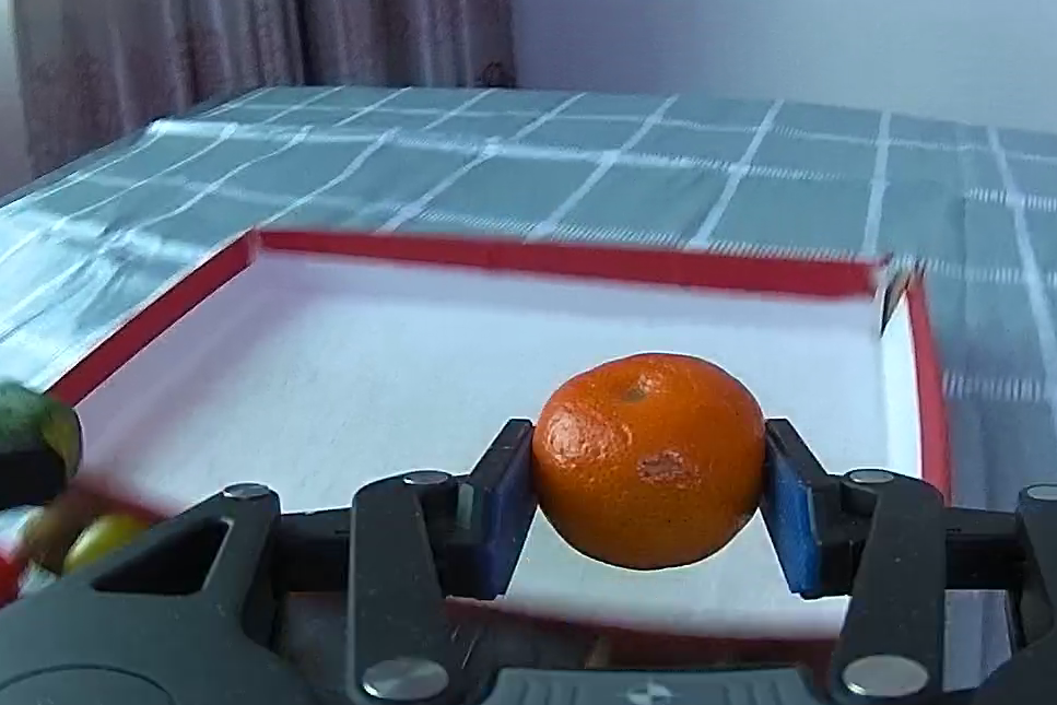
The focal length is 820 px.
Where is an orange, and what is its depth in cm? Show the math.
Pixel: (653, 444)
Opposite edges: (533, 461), (762, 461)
Size in pixels = 762 - 533 = 229 px
True size ≈ 3.7 cm
Distance = focal length × true size / size in pixels = 820 × 3.7 / 229 = 13.2 cm
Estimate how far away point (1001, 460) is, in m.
0.279
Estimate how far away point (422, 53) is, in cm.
138.9
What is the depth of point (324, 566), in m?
0.086
